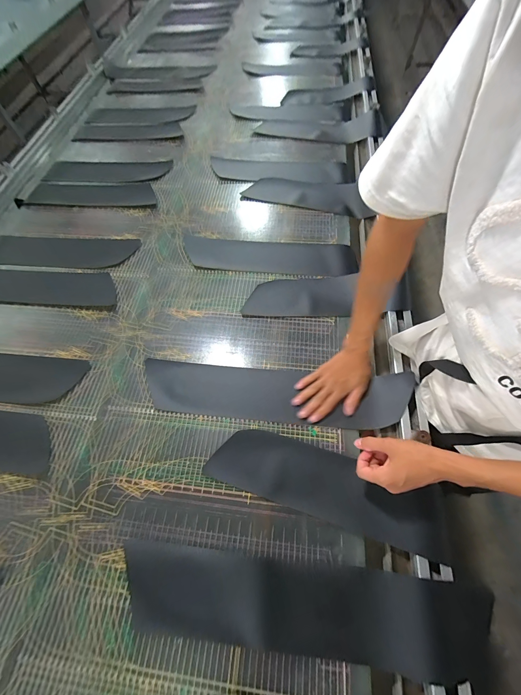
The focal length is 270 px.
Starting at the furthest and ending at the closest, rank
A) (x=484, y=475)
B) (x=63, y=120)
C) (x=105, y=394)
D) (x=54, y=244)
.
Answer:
(x=63, y=120) → (x=54, y=244) → (x=105, y=394) → (x=484, y=475)

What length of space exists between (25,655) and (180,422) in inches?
16.23

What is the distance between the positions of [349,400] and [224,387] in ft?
0.880

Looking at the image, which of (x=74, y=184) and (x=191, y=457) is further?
(x=74, y=184)

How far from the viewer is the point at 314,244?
76.7 cm

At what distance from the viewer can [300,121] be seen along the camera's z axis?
1.078 meters

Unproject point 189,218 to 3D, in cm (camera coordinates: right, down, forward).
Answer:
(-22.2, -40.8, 83.8)

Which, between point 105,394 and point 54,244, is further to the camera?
point 54,244

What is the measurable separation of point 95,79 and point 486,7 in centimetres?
180.9

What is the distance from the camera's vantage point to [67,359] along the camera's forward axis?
63.7 centimetres

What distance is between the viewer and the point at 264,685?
0.393 meters

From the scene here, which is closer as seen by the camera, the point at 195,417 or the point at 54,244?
the point at 195,417

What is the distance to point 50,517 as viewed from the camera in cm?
49.9

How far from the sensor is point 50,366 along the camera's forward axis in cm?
63.1

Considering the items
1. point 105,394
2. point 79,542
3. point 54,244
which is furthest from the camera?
point 54,244

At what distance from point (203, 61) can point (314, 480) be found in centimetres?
210.1

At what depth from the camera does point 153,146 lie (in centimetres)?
103.6

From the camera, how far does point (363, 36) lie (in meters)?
1.519

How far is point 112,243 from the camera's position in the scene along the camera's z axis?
798mm

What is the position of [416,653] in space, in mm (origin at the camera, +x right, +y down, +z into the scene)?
(222, 435, 378)

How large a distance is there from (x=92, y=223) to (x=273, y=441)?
0.855 metres

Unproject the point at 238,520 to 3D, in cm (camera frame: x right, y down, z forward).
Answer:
(-4.0, 31.2, 48.1)

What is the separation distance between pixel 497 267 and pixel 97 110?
1631 mm
